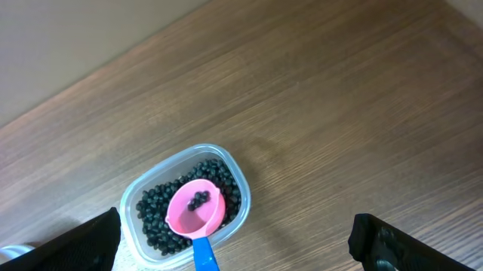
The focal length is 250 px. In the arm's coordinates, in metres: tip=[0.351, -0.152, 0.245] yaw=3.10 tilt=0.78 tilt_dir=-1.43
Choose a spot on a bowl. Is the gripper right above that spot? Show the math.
Bowl: at (176, 165)
Where the gripper would land: (273, 221)
Error right in the image ≈ -0.120 m
Error up in the image ≈ 0.070 m
Image right, in the arm's axes = (cos(yaw), sin(yaw)) = (cos(3.10), sin(3.10)) = (-0.999, 0.042)
Image up, in the arm's axes = (-sin(yaw), cos(yaw)) = (-0.042, -0.999)
Move = error right × image right + error up × image up = -0.120 × (-0.999, 0.042) + 0.070 × (-0.042, -0.999) = (0.117, -0.075) m
Goal = tip + move = (0.351, -0.152) + (0.117, -0.075) = (0.468, -0.227) m
Length of the move = √(0.117² + (-0.075)²) = 0.139 m
Lined up (within 0.02 m)? 0.139 ≥ 0.02, so no
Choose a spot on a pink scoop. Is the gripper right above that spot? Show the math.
Pink scoop: at (195, 223)
Where the gripper would land: (273, 221)
Error right in the image ≈ -0.100 m
Error up in the image ≈ -0.002 m
Image right, in the arm's axes = (cos(yaw), sin(yaw)) = (cos(3.10), sin(3.10)) = (-0.999, 0.042)
Image up, in the arm's axes = (-sin(yaw), cos(yaw)) = (-0.042, -0.999)
Move = error right × image right + error up × image up = -0.100 × (-0.999, 0.042) + (-0.002) × (-0.042, -0.999) = (0.100, -0.002) m
Goal = tip + move = (0.351, -0.152) + (0.100, -0.002) = (0.451, -0.154) m
Length of the move = √(0.100² + (-0.002)²) = 0.100 m
Lined up (within 0.02 m)? 0.100 ≥ 0.02, so no
